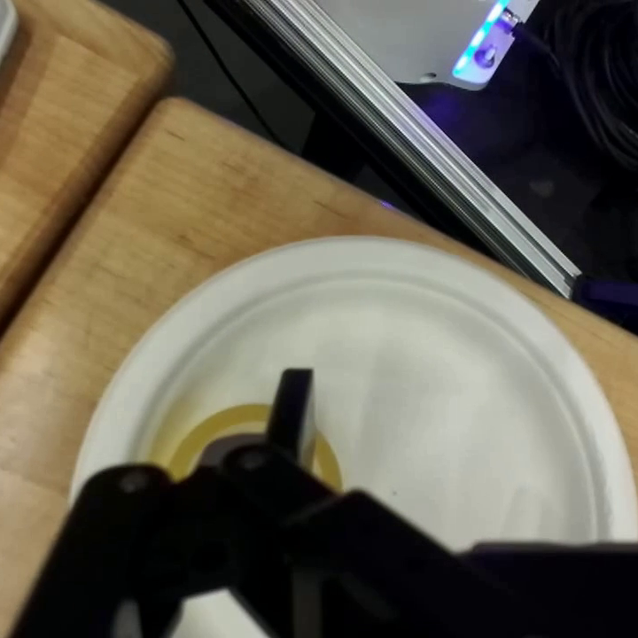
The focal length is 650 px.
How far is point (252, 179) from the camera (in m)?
0.211
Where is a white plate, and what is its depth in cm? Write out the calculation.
Pixel: (468, 428)
Edges: (131, 352), (614, 421)
Size in the image = √((614 - 131)² + (421 - 352)²) = 488 px
True size ≈ 14.1 cm
Depth = focal length · true size / size in the image = 650 · 14.1 / 488 = 18.8 cm
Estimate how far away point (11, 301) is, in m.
0.189
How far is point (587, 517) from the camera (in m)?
0.187
